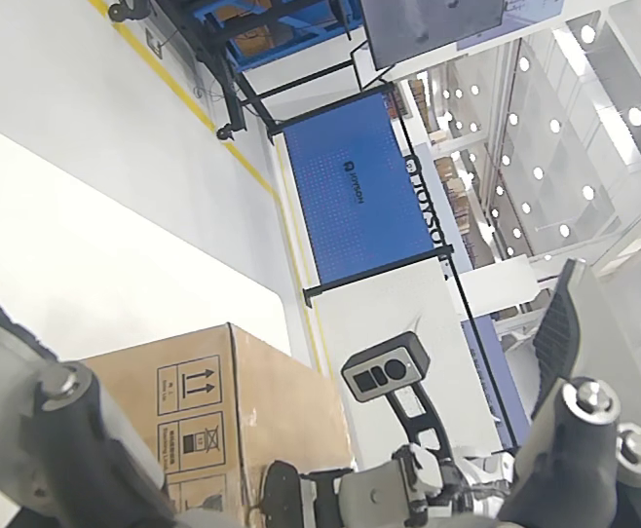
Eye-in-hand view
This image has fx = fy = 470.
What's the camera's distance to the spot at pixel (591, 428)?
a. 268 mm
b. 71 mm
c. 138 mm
b
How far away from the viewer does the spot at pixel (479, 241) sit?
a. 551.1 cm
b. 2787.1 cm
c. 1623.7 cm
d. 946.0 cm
a
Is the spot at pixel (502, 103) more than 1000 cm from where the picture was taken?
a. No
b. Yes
a
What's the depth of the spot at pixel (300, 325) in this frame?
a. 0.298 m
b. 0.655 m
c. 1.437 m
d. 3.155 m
d
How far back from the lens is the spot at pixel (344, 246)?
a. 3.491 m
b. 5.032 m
a
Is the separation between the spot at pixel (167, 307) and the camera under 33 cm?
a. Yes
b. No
b
